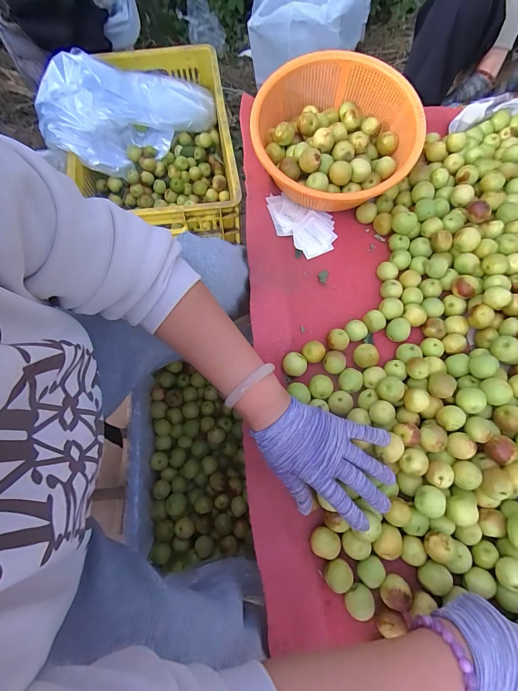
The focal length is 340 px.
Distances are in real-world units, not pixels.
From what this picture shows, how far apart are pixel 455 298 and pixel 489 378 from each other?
13.1cm

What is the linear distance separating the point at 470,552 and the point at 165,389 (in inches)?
21.33

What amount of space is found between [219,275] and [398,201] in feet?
1.188

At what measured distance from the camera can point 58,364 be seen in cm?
26.6

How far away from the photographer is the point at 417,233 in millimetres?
561

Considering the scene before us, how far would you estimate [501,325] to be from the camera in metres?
0.480

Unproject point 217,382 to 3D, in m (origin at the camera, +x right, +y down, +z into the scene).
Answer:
(-0.047, 0.042, 0.382)

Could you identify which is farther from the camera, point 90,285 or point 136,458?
point 136,458

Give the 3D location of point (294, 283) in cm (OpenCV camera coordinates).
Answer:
(5.7, -10.0, 53.9)

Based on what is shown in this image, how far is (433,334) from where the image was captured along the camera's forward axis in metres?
0.495

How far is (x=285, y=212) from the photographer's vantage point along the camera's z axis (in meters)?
0.577

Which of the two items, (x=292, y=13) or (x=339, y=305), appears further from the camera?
(x=292, y=13)

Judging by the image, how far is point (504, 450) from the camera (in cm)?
41.0

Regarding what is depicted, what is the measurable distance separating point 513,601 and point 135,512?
0.512 meters

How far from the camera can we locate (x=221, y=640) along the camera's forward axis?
314mm

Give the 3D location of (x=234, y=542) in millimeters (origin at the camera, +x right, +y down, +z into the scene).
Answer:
(-44, 345, 588)

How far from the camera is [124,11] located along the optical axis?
3.624 feet

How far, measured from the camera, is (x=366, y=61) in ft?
1.795

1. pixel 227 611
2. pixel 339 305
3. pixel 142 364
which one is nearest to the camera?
pixel 227 611

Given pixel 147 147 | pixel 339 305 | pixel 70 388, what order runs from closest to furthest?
pixel 70 388 → pixel 339 305 → pixel 147 147

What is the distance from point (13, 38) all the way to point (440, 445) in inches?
63.42

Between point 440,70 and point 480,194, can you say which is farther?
point 440,70

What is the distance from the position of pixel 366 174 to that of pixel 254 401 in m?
0.395
